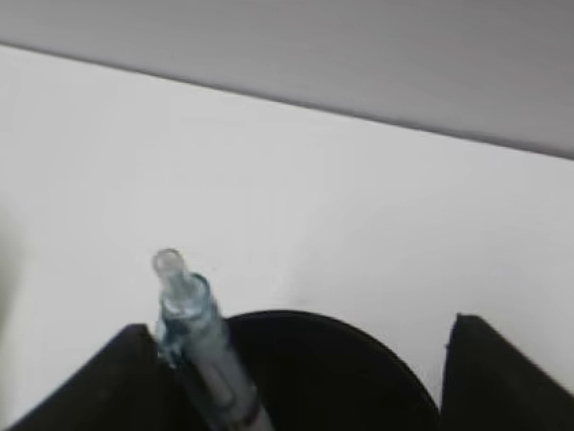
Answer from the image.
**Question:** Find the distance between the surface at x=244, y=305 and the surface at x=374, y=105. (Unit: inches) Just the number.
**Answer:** 4.2

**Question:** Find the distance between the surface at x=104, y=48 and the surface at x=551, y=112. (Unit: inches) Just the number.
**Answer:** 7.7

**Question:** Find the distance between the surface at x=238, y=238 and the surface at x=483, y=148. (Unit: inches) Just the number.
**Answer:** 4.7

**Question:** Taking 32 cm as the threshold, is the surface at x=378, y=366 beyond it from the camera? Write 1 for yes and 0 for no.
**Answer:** 0

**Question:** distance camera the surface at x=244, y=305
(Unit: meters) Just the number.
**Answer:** 0.266

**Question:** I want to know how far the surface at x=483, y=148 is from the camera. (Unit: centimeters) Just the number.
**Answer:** 30.2

